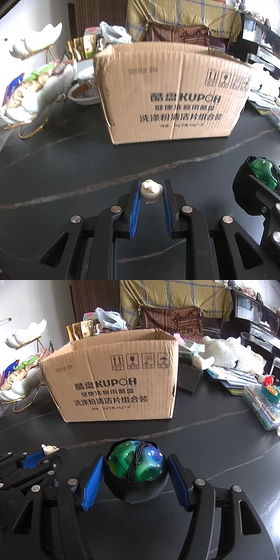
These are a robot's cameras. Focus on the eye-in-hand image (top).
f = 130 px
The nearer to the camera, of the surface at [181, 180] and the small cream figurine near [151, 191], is the small cream figurine near [151, 191].
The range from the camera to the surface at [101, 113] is 307mm.
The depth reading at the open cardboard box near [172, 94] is 163mm.
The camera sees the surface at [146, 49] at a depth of 227mm.
